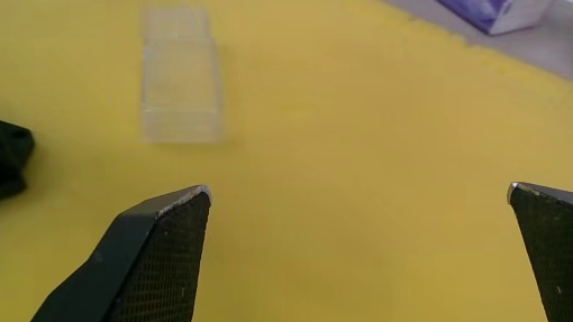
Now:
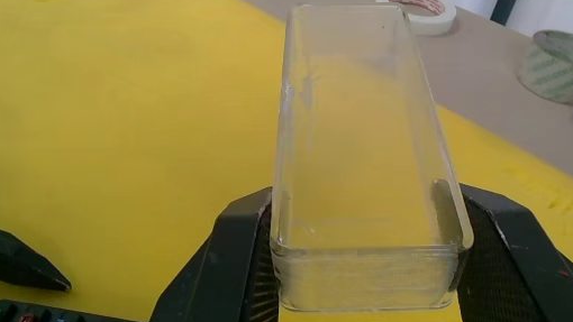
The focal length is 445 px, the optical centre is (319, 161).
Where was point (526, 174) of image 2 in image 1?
[361, 7]
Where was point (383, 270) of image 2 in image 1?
moved
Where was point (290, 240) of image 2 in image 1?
moved
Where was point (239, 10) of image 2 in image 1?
out of view
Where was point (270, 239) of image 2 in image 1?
on the gripper
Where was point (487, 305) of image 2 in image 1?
on the gripper
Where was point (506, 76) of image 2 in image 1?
out of view
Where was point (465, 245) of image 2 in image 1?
on the gripper
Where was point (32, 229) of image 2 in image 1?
out of view
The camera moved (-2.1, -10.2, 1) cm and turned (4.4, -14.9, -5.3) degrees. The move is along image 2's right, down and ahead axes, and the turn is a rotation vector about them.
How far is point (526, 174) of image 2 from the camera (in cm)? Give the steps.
In image 1: (361, 7)
Lens distortion: small
Corrected for the turn = (361, 7) rotated by (-4.4, 14.9, 5.3) degrees = (494, 46)
Parallax in y = 46 - 174 = -128 px
Pixels from centre = 46 - 161 = -115 px
Depth = (focal length * move down - pixels from centre * move ahead) / parallax = (445 * (-10.2) - (-115) * 1) / (-128) = (-4539 - (-115)) / (-128) = -4424 / (-128) = 34.6 cm
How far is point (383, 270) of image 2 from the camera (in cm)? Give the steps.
In image 1: it moved, so can't triangulate
Estimated depth: about 7.5 cm
